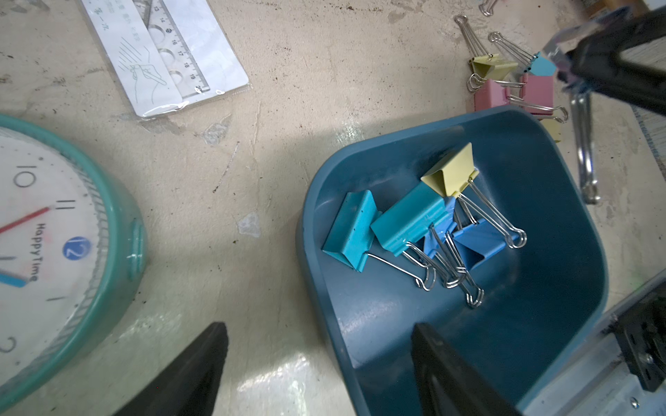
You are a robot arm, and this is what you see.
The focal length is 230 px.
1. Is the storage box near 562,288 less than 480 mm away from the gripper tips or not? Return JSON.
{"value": true}
